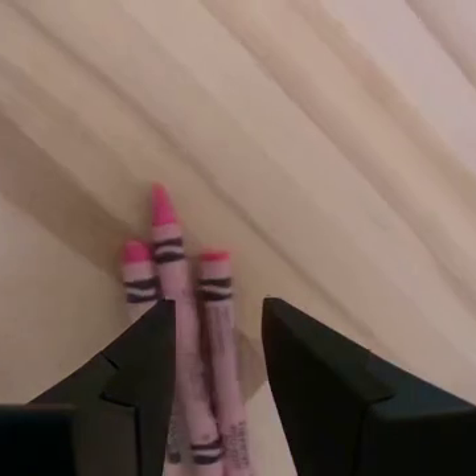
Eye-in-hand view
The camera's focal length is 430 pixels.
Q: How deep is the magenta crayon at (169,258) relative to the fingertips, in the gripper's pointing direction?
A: The magenta crayon at (169,258) is 1.6 centimeters ahead.
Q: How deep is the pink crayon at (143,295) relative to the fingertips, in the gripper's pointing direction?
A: The pink crayon at (143,295) is 1.2 centimeters ahead.
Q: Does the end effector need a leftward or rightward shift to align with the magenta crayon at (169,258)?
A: That's left.
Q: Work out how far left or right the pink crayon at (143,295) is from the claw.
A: Should be 2.2 centimeters left.
